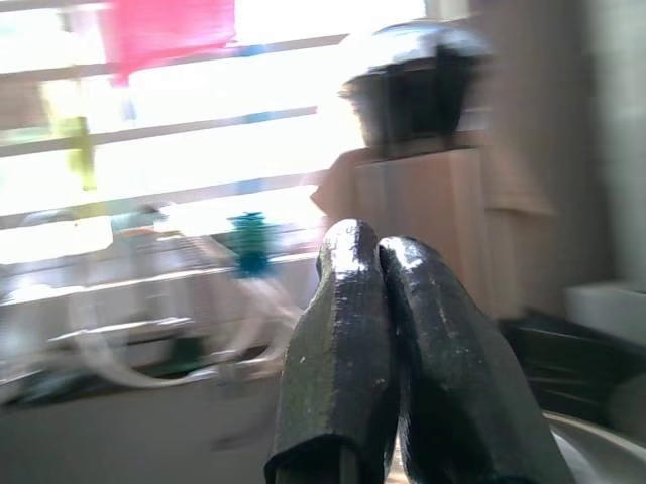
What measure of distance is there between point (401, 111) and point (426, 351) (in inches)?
16.12

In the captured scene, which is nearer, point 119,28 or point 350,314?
point 350,314

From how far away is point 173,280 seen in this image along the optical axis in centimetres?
57.9

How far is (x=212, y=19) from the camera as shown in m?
0.616

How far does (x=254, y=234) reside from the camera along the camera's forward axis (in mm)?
484

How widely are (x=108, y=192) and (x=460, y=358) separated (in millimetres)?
686

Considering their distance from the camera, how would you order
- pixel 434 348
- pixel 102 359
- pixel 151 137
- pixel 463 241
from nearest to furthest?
pixel 434 348 < pixel 463 241 < pixel 102 359 < pixel 151 137

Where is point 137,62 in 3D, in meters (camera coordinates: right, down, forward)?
(-0.290, -0.273, 0.627)

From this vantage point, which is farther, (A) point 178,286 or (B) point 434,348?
(A) point 178,286

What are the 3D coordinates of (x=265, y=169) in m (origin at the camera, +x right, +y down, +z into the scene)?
(-0.093, -0.108, 0.652)

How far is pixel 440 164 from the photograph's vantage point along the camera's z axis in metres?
0.417

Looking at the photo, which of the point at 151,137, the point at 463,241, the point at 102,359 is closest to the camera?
the point at 463,241

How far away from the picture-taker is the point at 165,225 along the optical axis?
1.990 feet

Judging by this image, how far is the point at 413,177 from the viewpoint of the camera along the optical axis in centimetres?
42.3

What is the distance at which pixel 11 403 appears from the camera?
528 mm

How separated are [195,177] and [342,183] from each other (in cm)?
27.1

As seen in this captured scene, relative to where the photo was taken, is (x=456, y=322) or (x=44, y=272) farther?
(x=44, y=272)

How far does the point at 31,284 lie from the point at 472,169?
67.5cm

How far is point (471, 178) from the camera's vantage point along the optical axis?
1.370ft

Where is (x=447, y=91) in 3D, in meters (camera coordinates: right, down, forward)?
(0.129, -0.153, 0.423)

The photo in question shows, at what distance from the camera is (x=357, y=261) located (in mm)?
76

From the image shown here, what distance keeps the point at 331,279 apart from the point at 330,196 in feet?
1.452
